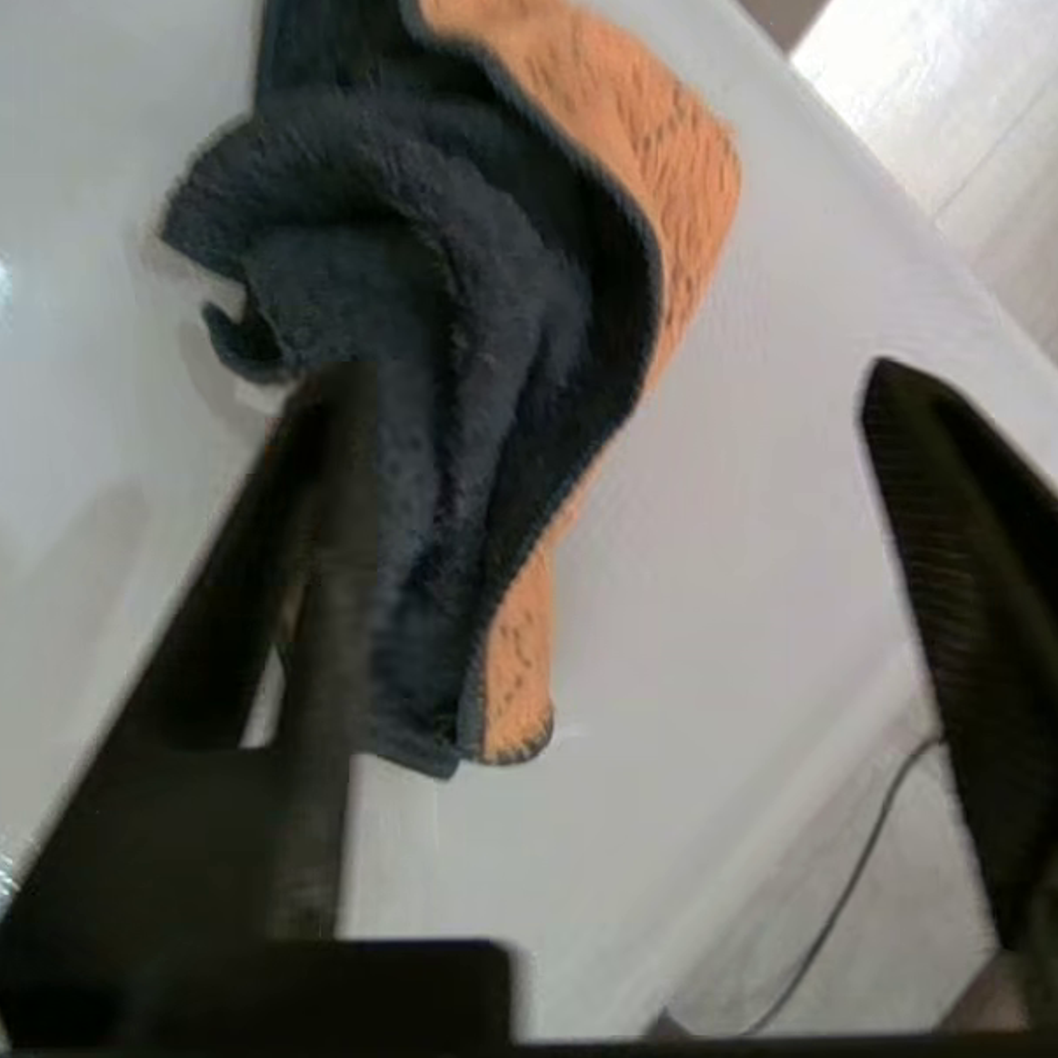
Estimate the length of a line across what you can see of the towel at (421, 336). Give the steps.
True size ≈ 9.2 cm
Opposite edges: (172, 248), (633, 412)
Size in the image = sqrt((633 - 172)^2 + (412 - 248)^2) = 489 px
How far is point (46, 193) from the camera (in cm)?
22.1
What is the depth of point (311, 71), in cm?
21.9
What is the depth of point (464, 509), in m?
0.198
